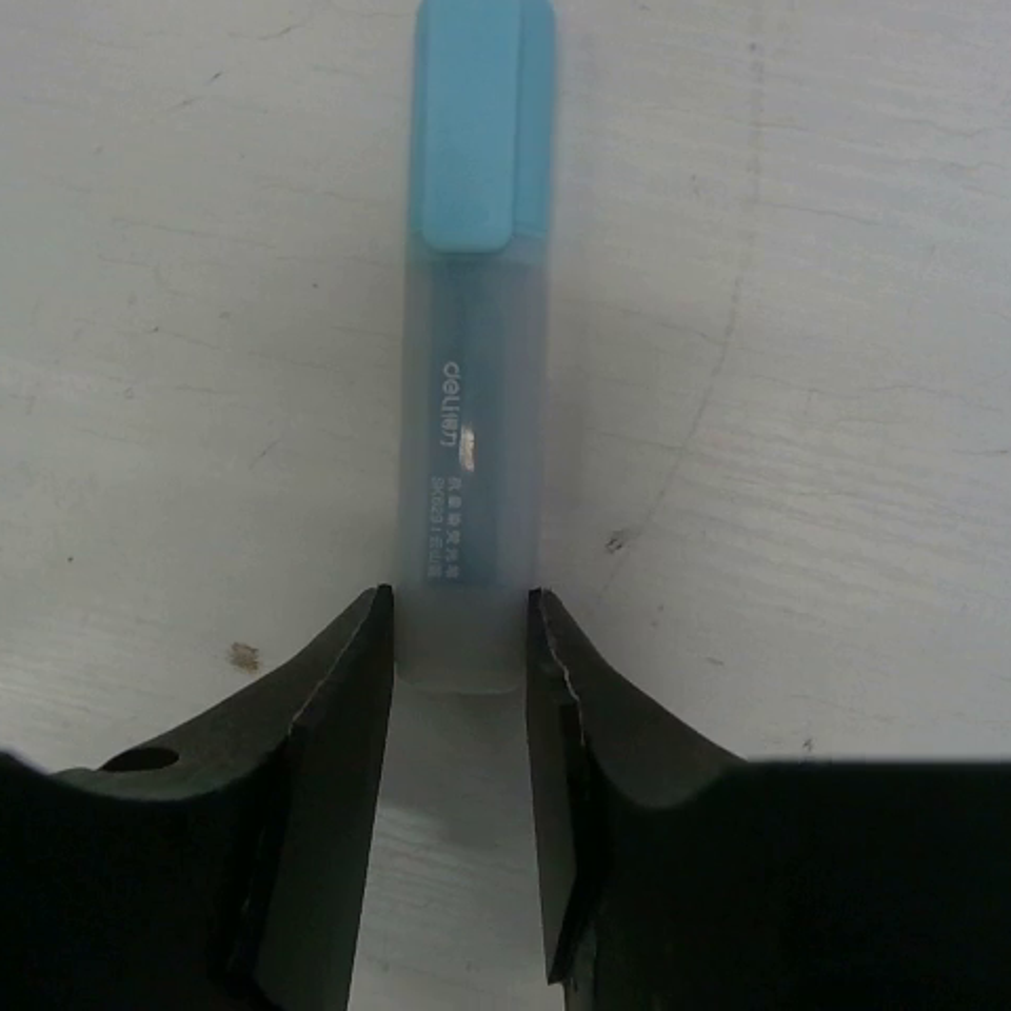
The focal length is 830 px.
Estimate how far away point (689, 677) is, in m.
0.15
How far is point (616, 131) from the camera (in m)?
0.14
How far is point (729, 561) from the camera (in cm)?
14.6
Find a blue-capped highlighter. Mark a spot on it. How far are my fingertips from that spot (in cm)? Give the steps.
Where the fingertips would meet: at (460, 609), depth: about 14.9 cm
Blue-capped highlighter: at (474, 367), depth: about 13.6 cm
Forward = object depth - fingertip depth = 13.6 - 14.9 = -1.3 cm
Right of the fingertips: about 0.3 cm
Down from the fingertips: about -4.1 cm
Distance = sqrt(forward^2 + right^2 + down^2) = sqrt((-1.3)^2 + 0.3^2 + (-4.1)^2) = 4.3 cm
